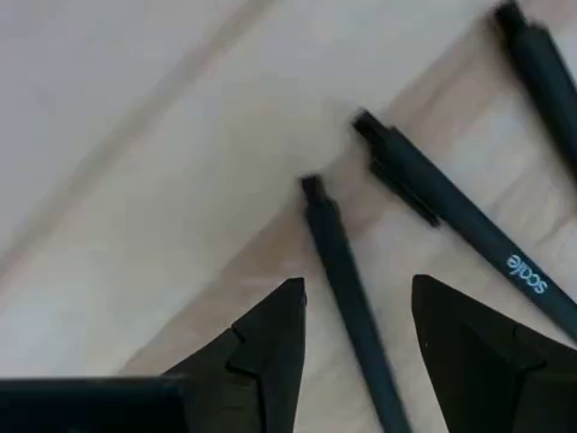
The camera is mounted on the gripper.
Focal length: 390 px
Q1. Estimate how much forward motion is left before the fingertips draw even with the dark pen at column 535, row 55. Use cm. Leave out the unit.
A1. 3.1

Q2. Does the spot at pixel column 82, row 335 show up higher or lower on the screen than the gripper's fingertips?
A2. lower

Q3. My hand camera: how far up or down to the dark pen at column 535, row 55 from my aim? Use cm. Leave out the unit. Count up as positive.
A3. +6.2

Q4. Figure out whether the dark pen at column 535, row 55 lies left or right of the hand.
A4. right

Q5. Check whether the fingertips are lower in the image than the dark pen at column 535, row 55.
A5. yes

